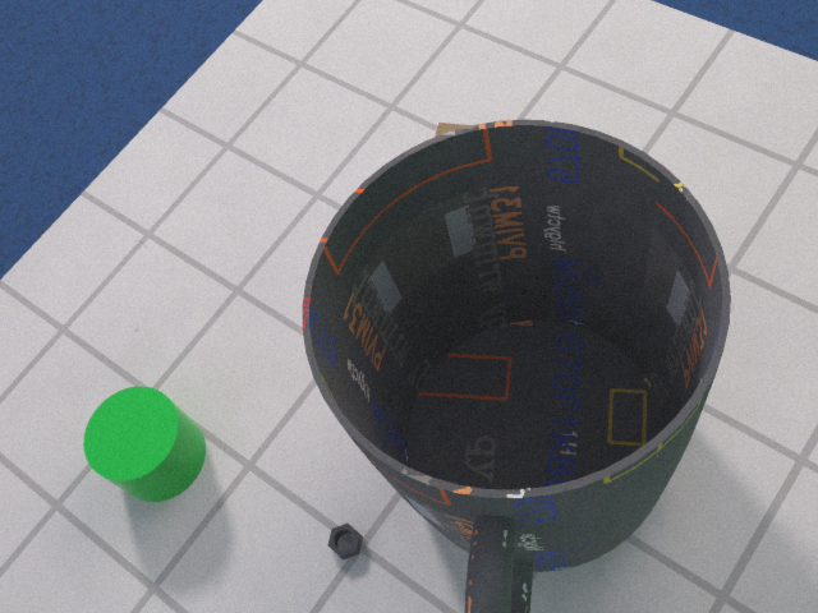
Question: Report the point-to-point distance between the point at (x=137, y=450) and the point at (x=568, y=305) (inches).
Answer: 5.9

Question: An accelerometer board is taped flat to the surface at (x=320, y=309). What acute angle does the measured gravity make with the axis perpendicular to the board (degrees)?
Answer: 89

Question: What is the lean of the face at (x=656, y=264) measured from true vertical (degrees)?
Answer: 3

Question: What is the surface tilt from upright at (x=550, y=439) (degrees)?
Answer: 90

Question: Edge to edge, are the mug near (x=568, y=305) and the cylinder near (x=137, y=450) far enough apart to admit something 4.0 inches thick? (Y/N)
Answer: N

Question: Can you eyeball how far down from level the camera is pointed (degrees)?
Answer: 61

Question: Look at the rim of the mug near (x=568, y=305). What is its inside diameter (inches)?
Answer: 3.8

